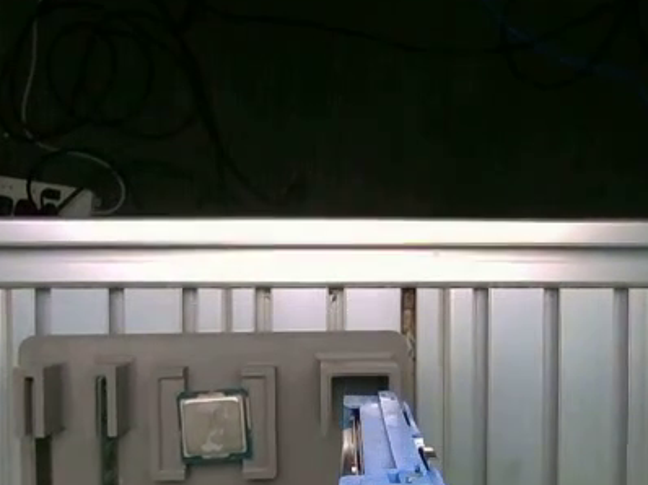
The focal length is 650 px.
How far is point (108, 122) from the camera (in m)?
1.18
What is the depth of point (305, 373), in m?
0.35
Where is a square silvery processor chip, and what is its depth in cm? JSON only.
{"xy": [212, 417], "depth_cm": 33.2}
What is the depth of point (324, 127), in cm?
118.9
